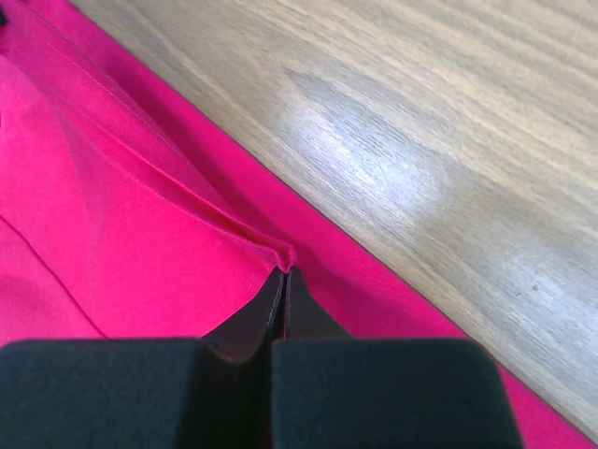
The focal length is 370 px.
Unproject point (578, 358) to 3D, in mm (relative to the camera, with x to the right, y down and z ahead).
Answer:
(102, 48, 134)

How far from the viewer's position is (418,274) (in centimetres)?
15.5

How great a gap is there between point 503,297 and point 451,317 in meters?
0.021

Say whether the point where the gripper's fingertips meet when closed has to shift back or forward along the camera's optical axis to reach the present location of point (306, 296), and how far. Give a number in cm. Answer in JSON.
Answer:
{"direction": "back", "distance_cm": 3.8}

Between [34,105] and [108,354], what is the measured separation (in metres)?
0.253

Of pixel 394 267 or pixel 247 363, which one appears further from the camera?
pixel 394 267

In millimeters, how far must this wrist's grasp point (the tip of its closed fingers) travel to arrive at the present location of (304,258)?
22

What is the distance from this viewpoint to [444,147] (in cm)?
15.0

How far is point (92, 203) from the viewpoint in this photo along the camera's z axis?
209 millimetres

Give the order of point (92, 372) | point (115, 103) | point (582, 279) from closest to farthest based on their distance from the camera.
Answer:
point (92, 372), point (582, 279), point (115, 103)

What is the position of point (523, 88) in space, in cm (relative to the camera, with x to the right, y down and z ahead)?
(8.5, -5.3, 13.9)

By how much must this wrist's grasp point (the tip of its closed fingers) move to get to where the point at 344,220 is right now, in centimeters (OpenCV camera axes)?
(2.5, -2.2, 1.7)

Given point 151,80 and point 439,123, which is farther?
point 151,80

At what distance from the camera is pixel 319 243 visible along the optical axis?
6.63 inches

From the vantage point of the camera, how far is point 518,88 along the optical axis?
139mm

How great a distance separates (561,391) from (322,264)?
0.103m

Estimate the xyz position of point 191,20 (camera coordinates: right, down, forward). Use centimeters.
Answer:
(-5.8, -10.9, 19.3)

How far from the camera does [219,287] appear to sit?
0.597ft

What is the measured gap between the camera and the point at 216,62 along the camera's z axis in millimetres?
188

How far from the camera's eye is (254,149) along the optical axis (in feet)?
0.594

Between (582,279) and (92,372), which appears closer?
(92,372)

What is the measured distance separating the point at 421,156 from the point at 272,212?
72 mm

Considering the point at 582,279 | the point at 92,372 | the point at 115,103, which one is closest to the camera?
the point at 92,372

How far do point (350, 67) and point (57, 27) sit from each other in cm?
18.9

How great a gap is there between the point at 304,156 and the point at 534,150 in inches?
3.68

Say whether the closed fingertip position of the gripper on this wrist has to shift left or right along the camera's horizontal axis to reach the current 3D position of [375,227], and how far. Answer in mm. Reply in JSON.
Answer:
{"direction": "right", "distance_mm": 37}

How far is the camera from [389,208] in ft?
0.520
